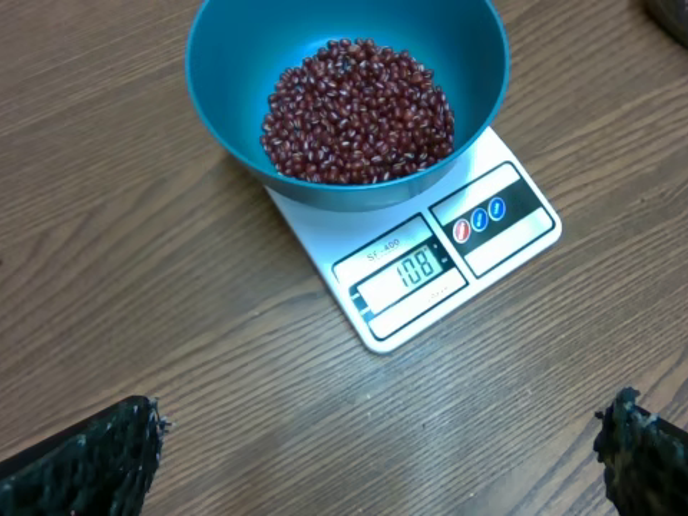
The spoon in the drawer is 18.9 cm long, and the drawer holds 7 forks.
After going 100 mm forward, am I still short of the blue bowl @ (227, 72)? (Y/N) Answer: Y
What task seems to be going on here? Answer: Weighing beans
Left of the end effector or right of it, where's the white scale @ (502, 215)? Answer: right
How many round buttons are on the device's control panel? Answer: Three buttons
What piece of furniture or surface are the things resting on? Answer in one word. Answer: Table
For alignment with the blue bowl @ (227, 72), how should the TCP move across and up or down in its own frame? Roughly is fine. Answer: left by 91 mm and up by 52 mm
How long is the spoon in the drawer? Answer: The spoon in the drawer is 18.9 cm long.
